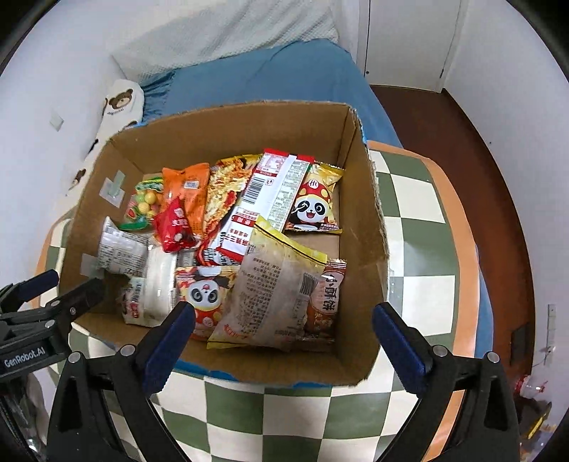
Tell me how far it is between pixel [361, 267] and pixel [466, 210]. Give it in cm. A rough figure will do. 133 centimetres
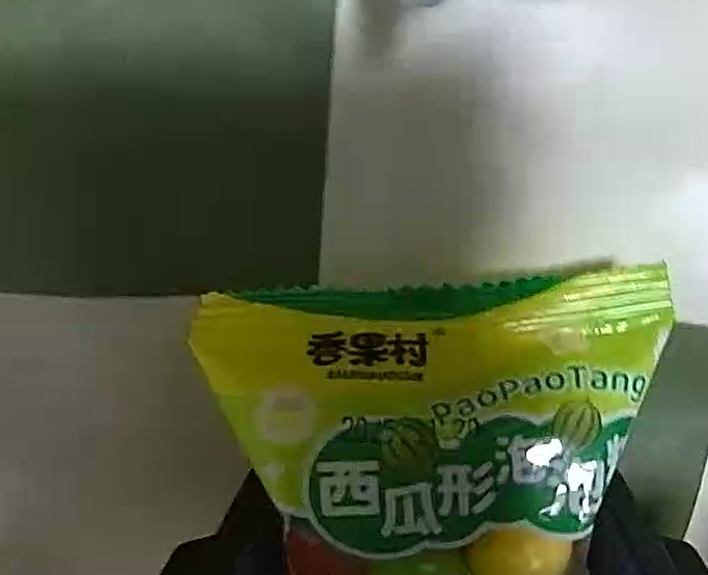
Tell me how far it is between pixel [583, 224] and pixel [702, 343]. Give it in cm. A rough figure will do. 3 centimetres
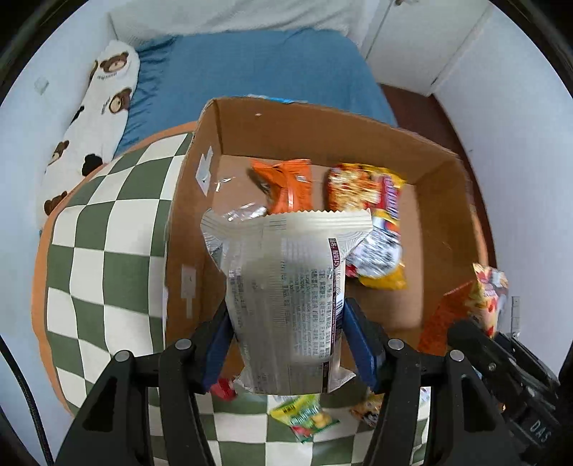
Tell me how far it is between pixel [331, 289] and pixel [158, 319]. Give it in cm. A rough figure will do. 23 centimetres
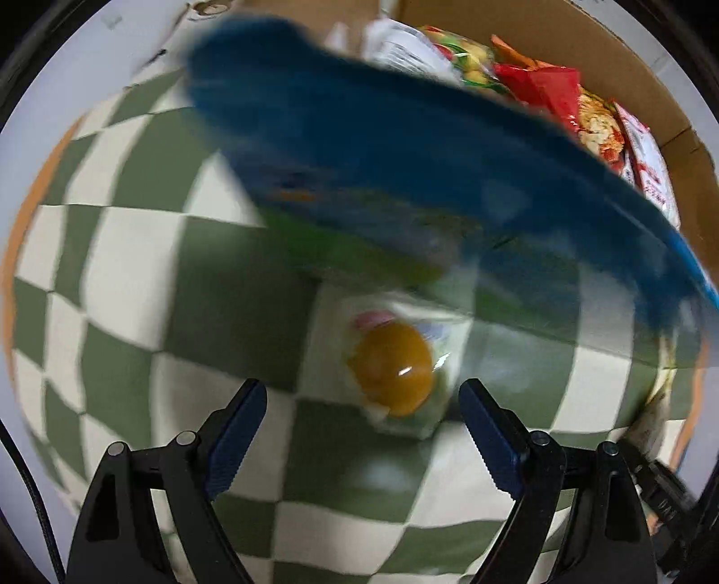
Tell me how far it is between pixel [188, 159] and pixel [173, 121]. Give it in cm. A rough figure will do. 4 centimetres
